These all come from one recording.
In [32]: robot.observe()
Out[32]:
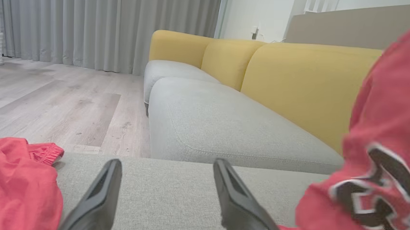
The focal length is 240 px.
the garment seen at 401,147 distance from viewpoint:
0.6ft
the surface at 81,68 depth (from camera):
10.6ft
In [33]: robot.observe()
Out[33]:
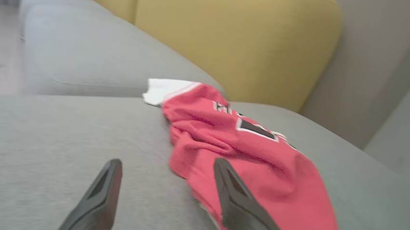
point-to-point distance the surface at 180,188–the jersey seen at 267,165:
0.3ft
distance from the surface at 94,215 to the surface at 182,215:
0.5ft
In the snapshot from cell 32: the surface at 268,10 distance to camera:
7.3ft
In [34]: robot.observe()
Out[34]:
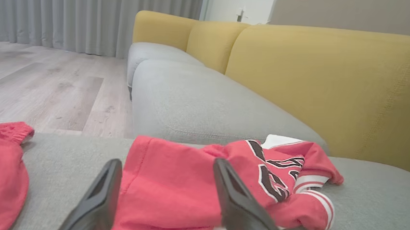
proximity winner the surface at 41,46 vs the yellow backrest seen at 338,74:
The yellow backrest seen at 338,74
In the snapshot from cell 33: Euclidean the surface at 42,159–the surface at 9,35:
6.9ft
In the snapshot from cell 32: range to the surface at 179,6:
11.5ft
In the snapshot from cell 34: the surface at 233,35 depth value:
5.7ft
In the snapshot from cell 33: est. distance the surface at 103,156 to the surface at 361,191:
1.2ft
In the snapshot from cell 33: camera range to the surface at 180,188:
0.7ft
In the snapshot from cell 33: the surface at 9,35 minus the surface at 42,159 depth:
4.8ft
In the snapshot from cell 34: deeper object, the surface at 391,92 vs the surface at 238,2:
The surface at 238,2
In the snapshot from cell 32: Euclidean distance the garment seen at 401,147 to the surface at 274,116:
2.8ft
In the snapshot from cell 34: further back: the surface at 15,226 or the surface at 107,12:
The surface at 107,12
